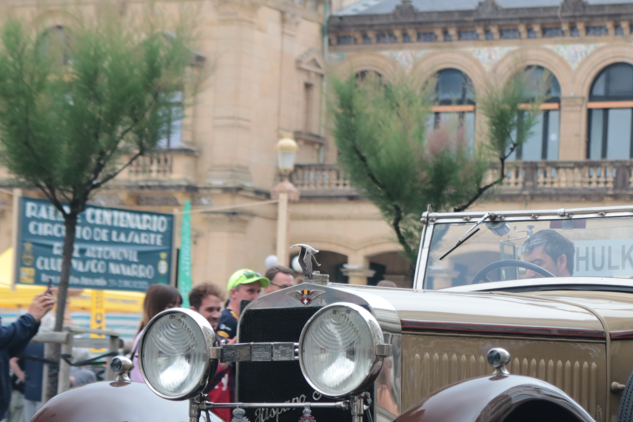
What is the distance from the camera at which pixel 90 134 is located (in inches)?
690

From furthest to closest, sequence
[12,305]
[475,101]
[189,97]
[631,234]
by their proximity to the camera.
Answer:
[475,101], [12,305], [189,97], [631,234]

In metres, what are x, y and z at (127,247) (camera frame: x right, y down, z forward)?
(-2.01, 0.39, 17.70)

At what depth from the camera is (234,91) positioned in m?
41.2

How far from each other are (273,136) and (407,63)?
4406 millimetres

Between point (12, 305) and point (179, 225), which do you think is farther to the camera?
point (179, 225)

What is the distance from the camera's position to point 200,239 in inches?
1589

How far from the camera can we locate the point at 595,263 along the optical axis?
7783 mm

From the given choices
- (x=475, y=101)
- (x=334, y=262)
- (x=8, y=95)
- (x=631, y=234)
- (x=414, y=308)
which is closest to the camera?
(x=414, y=308)

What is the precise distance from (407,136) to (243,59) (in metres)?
16.5

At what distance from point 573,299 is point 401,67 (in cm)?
3701

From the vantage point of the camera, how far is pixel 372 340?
581cm

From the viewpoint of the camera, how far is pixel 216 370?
21.6 ft

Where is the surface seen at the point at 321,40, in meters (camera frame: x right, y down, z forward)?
(0.16, -4.57, 44.54)

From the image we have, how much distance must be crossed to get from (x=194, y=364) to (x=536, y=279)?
2.07 metres

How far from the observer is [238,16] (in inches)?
1626

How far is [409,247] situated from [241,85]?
17556 mm

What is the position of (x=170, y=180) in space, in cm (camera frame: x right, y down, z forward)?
(-356, -74, 4070)

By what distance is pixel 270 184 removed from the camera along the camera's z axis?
41988 mm

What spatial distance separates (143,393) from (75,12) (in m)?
12.8

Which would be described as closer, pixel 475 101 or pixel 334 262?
pixel 475 101

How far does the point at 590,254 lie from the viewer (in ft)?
25.7
